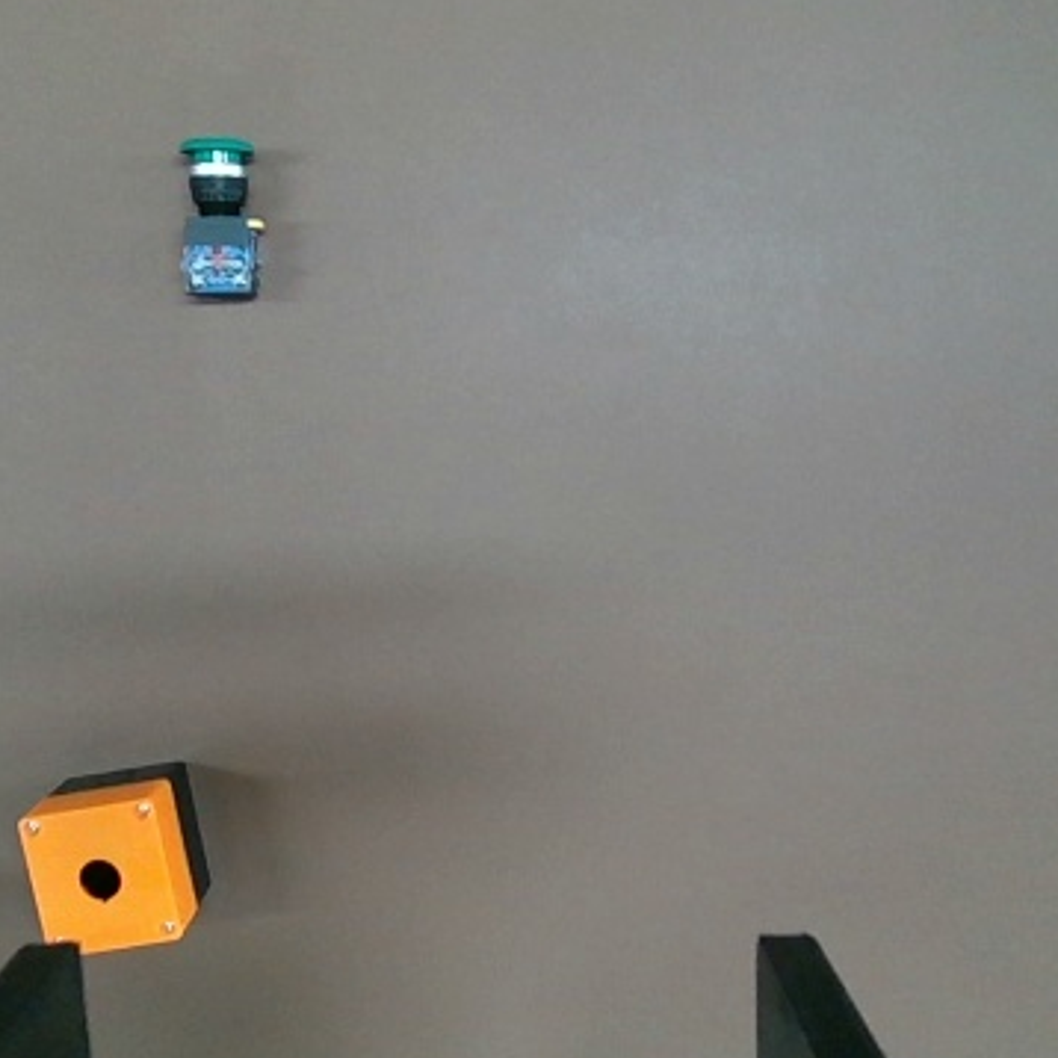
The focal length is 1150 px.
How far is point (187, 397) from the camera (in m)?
0.627
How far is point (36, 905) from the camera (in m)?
0.666
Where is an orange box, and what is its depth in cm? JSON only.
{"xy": [113, 840], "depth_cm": 59.5}
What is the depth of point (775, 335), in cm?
61.5
